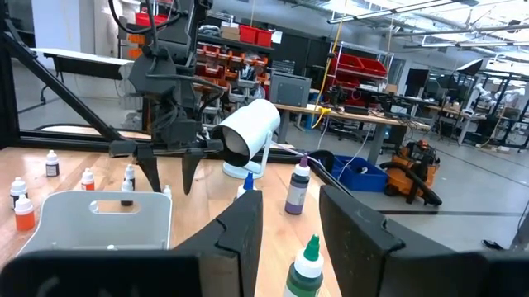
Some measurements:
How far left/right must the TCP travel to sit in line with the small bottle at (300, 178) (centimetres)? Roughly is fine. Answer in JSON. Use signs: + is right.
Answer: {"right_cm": 5}
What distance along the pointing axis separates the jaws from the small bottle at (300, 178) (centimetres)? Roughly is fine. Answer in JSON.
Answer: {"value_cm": 34}
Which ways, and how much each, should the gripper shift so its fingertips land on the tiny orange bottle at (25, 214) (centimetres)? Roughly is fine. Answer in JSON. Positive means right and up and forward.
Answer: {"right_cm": -33, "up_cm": -15, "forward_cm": 20}
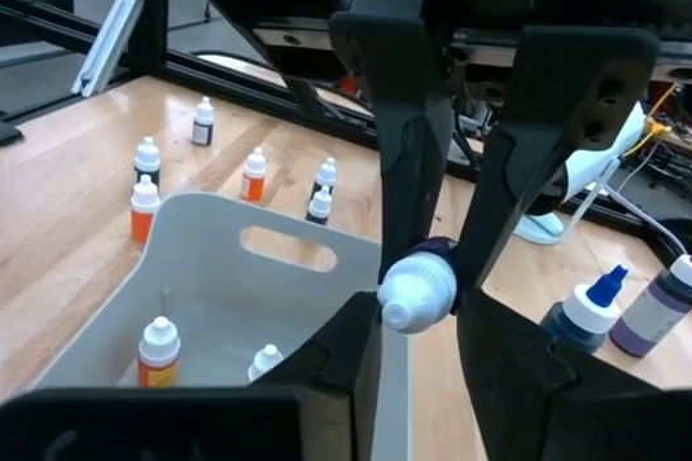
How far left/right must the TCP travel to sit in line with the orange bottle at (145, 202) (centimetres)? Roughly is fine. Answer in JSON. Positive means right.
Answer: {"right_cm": -17}
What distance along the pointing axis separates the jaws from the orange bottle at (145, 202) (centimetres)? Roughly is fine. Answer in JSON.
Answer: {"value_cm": 18}
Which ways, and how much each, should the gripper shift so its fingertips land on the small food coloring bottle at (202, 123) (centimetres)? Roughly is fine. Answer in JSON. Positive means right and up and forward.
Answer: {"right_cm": -19, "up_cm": 1, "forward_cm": 34}
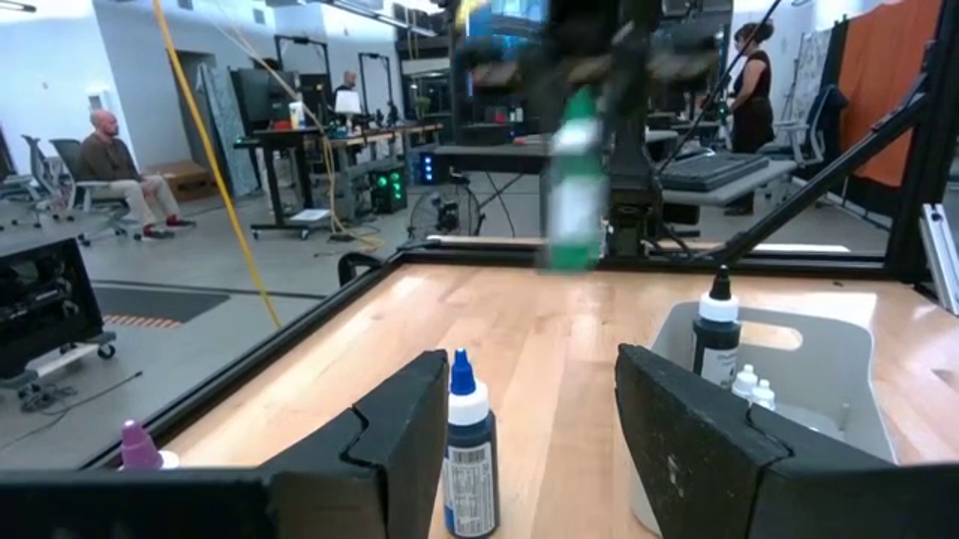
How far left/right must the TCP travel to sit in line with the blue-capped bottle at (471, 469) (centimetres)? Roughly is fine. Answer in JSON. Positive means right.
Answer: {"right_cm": -2}
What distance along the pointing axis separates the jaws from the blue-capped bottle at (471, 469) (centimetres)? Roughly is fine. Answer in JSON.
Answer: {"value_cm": 13}
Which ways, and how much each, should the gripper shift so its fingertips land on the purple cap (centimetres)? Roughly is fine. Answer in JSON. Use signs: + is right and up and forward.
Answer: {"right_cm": -17, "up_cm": -10, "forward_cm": 9}
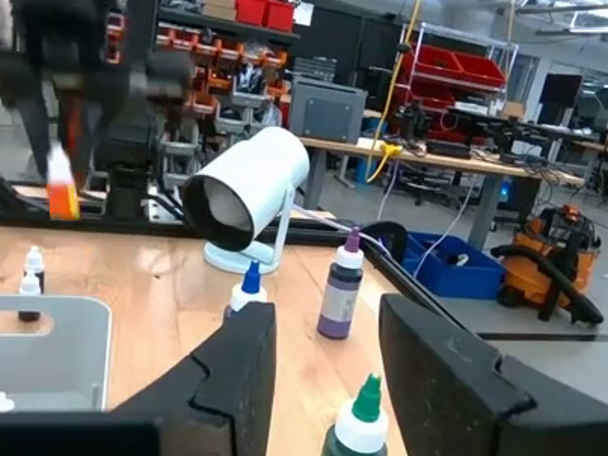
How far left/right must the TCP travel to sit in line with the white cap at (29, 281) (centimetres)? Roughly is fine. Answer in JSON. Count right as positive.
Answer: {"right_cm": -24}
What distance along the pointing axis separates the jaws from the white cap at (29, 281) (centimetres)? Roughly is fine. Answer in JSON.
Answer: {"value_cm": 30}
